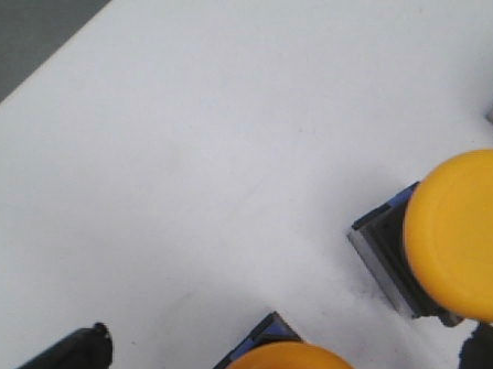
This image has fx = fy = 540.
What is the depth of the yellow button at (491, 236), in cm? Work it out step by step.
Real span ≈ 3.8 cm
Edge pixels: (491, 150), (491, 321)
Span in the image = 321 - 150 = 171 px
Distance from the camera = focal length · real span / span in the image = 540 · 3.8 / 171 = 12.0 cm
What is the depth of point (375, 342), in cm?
18.8
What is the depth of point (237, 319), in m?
0.186
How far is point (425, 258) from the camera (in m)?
0.117
